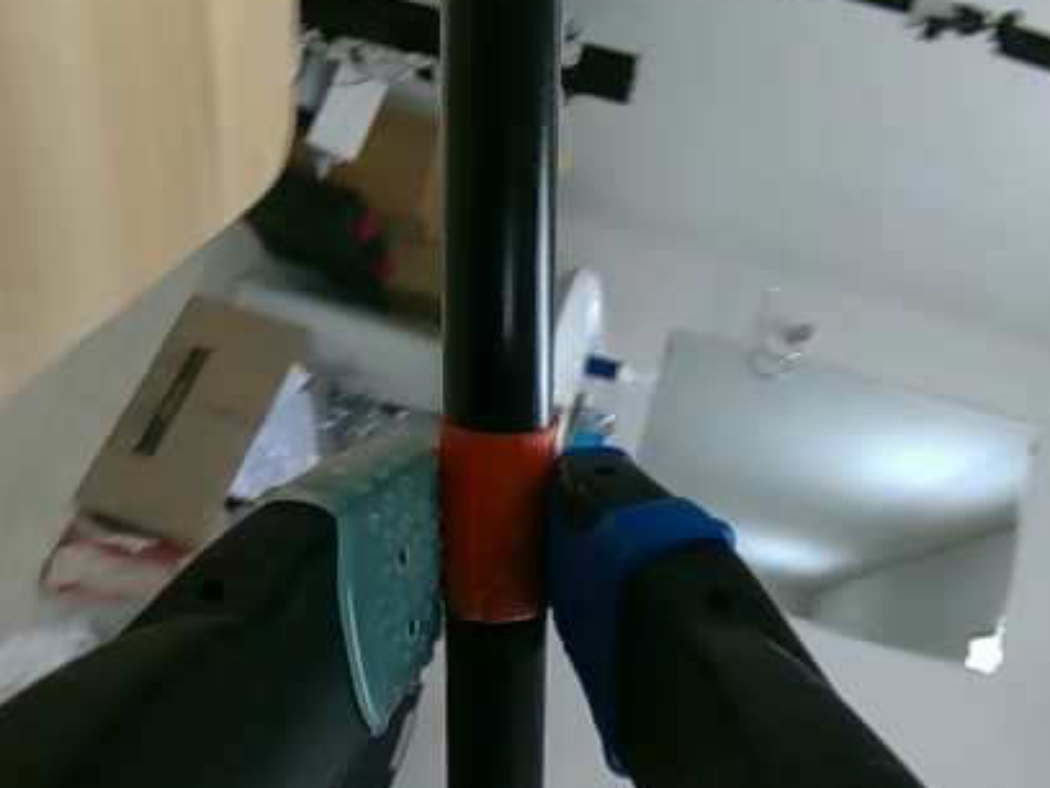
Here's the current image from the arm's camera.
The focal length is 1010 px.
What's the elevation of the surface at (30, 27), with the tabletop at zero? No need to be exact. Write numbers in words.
zero inches
